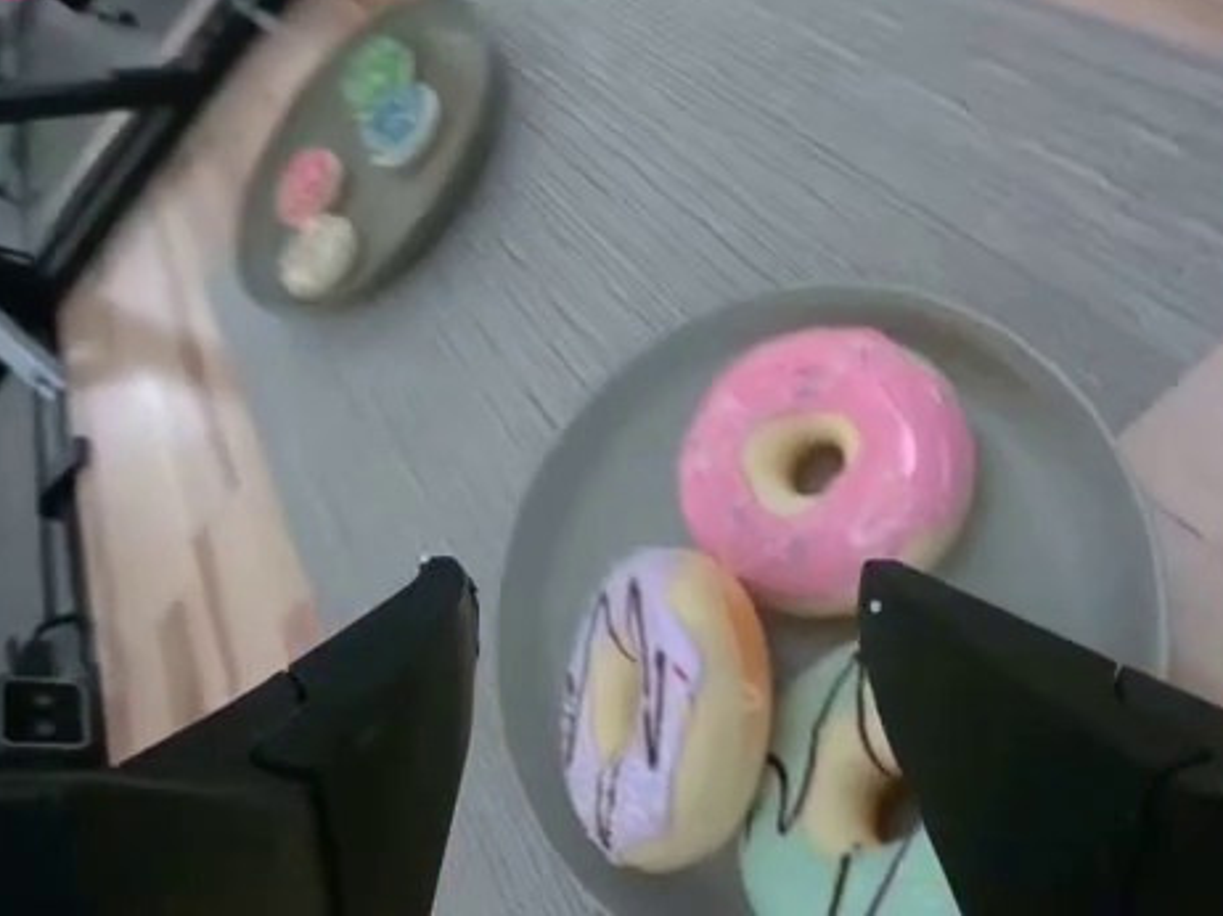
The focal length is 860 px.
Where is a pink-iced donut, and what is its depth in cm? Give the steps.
Location: (829, 440)
Opposite edges: (697, 538), (951, 395)
Apparent size = sqrt((951 - 697)^2 + (538 - 395)^2) = 291 px
Real size: about 8.0 cm
Depth = focal length * real size / apparent size = 860 * 8.0 / 291 = 23.6 cm
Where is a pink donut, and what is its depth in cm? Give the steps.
Location: (311, 183)
Opposite edges: (291, 222), (327, 151)
Apparent size = sqrt((327 - 291)^2 + (222 - 151)^2) = 80 px
Real size: about 4.6 cm
Depth = focal length * real size / apparent size = 860 * 4.6 / 80 = 49.4 cm
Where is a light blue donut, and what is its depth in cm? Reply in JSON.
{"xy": [853, 877], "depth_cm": 19.2}
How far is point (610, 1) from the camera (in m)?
0.416
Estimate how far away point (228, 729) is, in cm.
6.4
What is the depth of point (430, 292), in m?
0.423
